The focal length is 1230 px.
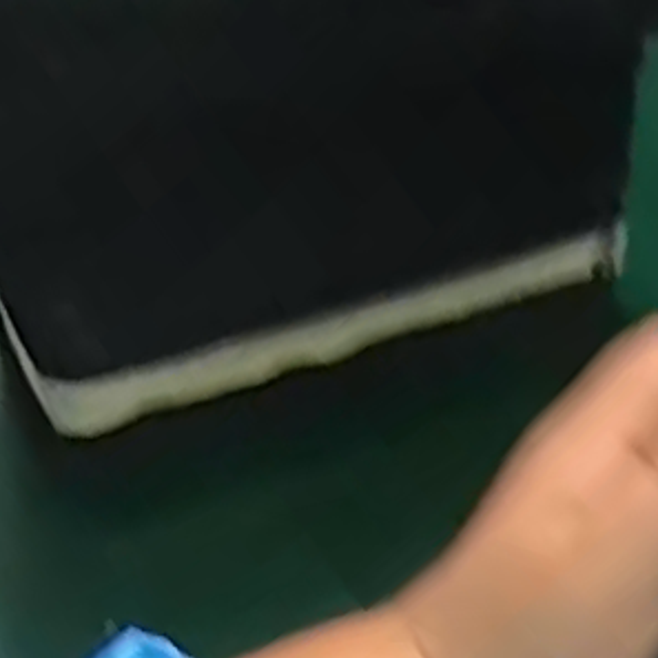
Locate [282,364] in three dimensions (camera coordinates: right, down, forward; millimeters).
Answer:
(-17, 14, 462)

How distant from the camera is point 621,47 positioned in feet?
1.513

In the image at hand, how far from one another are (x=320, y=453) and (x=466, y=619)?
22.0 cm

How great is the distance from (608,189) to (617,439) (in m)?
0.242

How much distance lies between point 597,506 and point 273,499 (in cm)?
24.4

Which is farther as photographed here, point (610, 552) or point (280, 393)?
point (280, 393)

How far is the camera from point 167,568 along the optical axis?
1.677 feet

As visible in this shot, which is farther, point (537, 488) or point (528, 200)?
point (528, 200)

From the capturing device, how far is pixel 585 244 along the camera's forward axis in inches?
19.76

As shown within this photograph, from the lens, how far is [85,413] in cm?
43.9

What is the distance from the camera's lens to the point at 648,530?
10.10 inches

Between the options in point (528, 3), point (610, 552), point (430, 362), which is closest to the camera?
point (610, 552)

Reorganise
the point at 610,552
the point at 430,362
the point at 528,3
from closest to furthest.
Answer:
the point at 610,552 → the point at 528,3 → the point at 430,362

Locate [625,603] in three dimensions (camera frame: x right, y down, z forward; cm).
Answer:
(6.4, 5.9, 25.7)

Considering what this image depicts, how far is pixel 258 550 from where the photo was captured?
512mm

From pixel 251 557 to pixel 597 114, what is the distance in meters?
0.228

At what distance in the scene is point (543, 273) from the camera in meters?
0.500

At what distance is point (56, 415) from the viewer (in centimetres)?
44.1

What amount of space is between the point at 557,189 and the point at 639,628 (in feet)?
0.899

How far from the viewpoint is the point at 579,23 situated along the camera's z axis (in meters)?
0.453

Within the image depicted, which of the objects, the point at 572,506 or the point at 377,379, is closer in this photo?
the point at 572,506

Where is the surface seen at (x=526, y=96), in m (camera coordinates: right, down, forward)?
(0.077, -0.090, 0.482)

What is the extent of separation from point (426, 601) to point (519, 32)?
0.812ft
